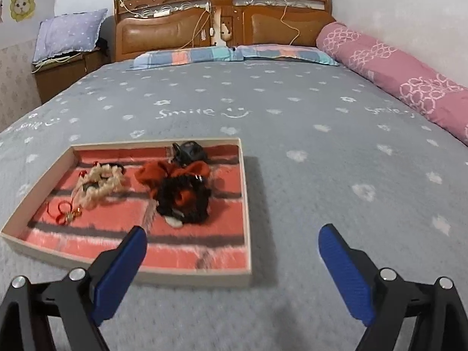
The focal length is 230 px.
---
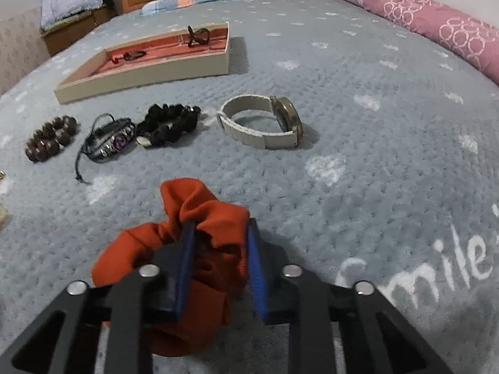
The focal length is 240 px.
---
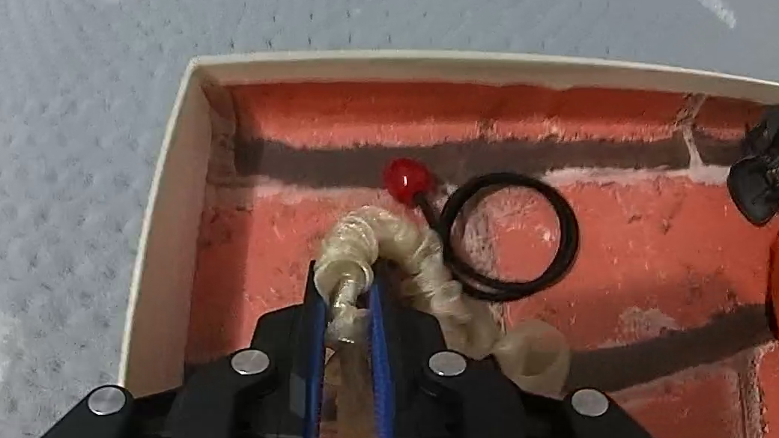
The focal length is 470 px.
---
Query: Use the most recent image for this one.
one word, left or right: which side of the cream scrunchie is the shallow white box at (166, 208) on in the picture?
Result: left
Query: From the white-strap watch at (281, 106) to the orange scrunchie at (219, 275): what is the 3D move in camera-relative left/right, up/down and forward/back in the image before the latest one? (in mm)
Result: left 56; down 100; back 113
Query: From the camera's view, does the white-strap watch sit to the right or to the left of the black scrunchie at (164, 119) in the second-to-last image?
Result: right
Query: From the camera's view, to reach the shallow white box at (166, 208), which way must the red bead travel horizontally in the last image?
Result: left
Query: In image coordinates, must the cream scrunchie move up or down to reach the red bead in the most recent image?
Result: up
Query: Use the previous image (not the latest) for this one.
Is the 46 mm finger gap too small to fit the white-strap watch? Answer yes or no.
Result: Yes.
